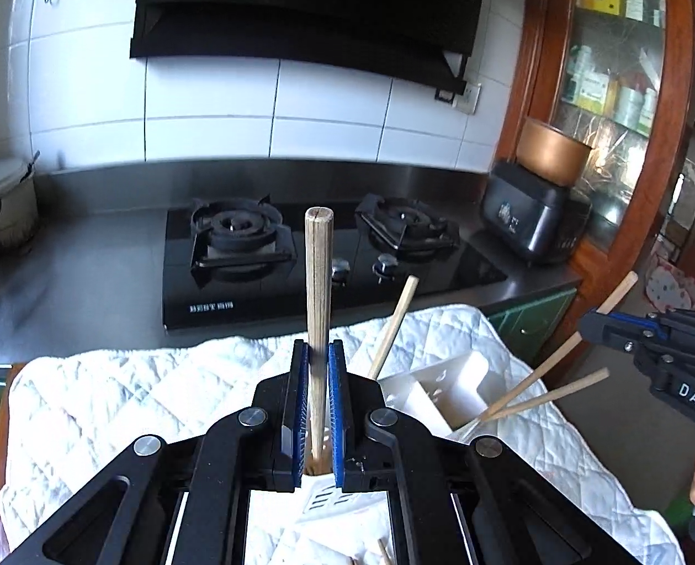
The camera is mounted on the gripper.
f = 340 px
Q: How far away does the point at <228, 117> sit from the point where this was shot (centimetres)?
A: Approximately 73 cm.
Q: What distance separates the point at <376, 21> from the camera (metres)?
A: It's 0.64 m away.
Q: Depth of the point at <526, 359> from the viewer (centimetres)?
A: 103 cm or so.
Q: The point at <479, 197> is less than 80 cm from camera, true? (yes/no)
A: No.
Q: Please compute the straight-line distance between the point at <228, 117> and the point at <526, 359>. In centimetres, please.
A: Looks like 116 cm.
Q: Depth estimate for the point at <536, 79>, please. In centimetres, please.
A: Estimated at 92 cm.
